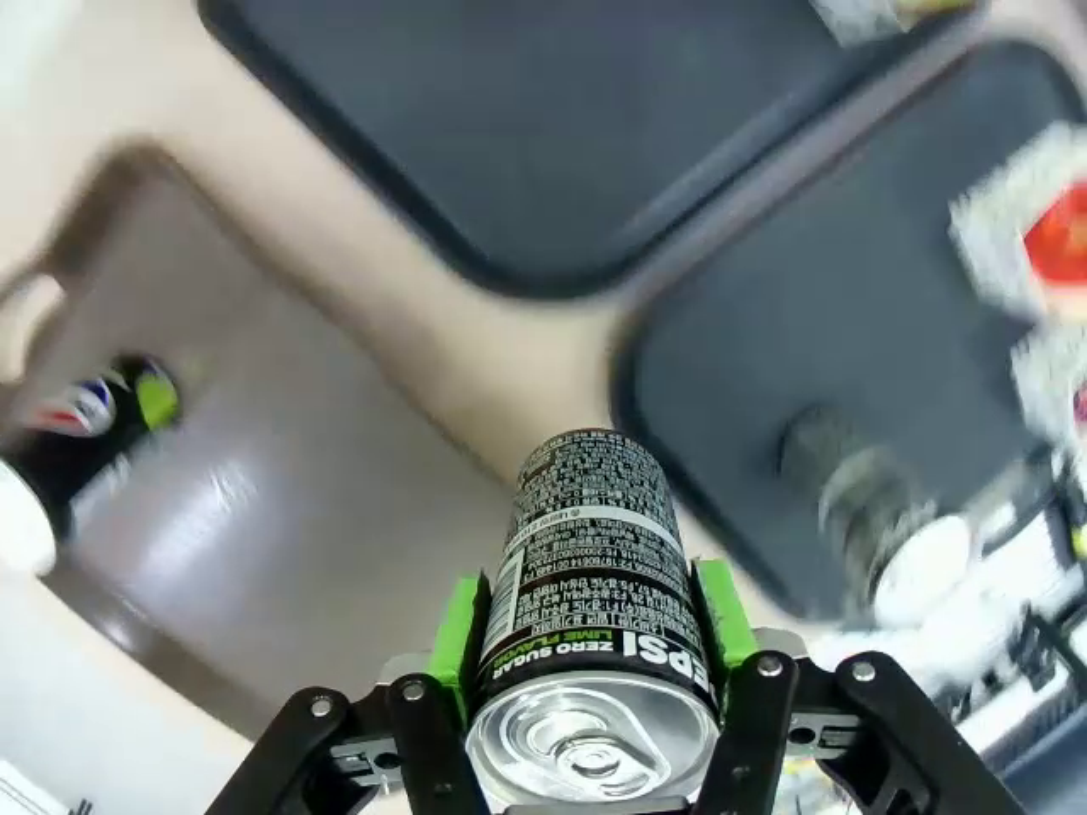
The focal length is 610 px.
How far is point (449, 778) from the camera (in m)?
0.076
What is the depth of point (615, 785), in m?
0.102
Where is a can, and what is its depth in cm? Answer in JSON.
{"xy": [595, 700], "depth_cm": 9.4}
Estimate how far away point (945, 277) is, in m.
0.267
